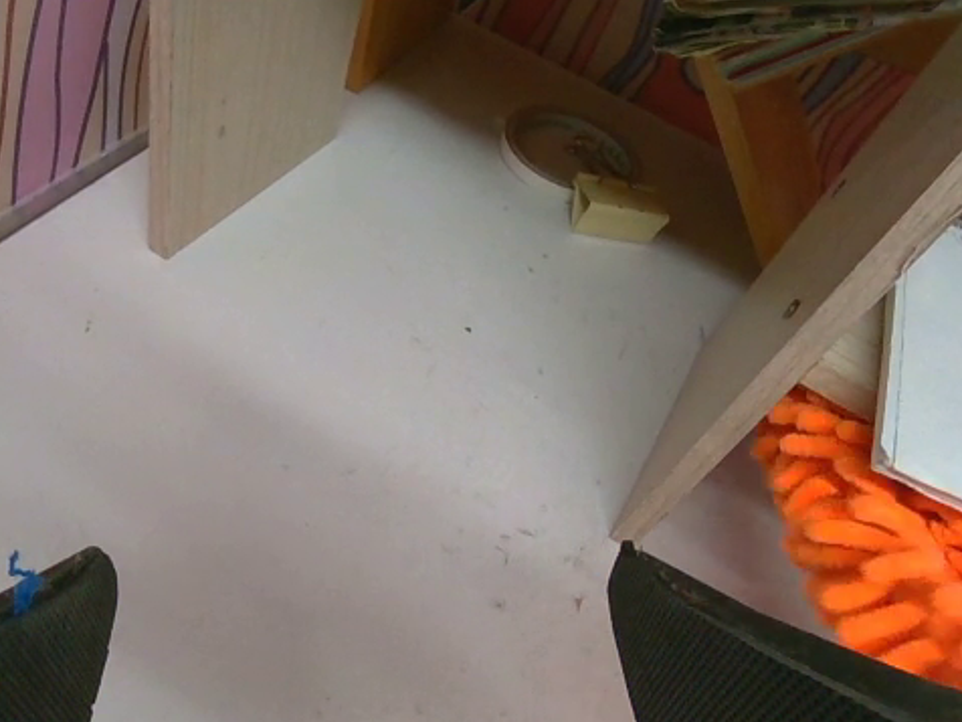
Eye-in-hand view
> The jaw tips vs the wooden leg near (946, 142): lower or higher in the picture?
In the picture, the jaw tips appear lower than the wooden leg near (946, 142).
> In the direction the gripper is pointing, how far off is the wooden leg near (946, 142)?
About 119 mm, forward only.
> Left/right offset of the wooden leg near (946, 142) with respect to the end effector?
Close to 156 mm to the right.
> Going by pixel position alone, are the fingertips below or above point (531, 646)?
The fingertips appear above point (531, 646) in the shot.
